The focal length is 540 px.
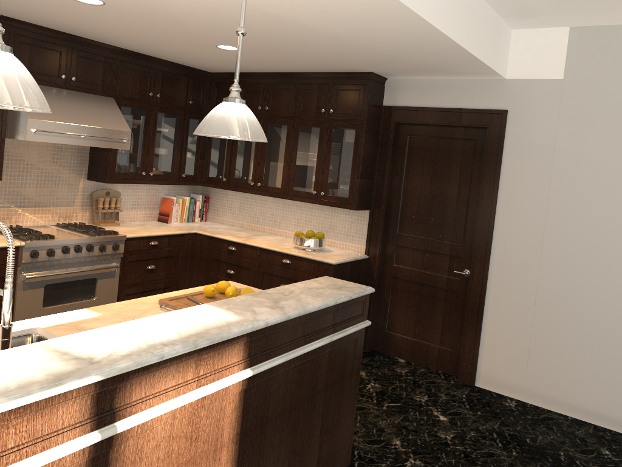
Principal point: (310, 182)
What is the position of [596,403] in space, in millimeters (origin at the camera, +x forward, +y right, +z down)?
(4031, 2148, 1657)

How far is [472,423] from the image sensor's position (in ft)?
12.6

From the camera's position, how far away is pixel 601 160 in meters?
4.05

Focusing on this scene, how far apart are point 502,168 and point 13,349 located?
3.83m

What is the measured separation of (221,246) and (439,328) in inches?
87.5

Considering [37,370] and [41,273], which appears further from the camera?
[41,273]

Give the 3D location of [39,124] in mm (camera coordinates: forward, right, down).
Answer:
(4075, -2065, -443)

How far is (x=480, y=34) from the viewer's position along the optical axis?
12.4ft

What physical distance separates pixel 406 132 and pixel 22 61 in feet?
10.8

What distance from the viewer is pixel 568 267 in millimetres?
4160

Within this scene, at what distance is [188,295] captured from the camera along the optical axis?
2988mm

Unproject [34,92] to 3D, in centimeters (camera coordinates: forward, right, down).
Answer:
(146, -75, -24)

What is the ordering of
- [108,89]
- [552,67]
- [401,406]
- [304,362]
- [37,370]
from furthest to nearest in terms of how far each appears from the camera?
[108,89] > [552,67] > [401,406] > [304,362] > [37,370]

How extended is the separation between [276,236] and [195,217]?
3.48 feet

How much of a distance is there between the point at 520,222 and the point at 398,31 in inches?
79.2

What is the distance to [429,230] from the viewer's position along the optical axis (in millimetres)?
4890

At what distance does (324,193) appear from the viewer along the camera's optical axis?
16.6 ft

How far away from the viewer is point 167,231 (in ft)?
17.2

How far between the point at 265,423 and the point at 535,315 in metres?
2.83

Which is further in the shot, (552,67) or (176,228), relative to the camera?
(176,228)

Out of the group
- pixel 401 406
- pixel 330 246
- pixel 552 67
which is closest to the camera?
pixel 401 406

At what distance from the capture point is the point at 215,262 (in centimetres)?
540

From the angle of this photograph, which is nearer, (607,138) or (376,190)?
(607,138)
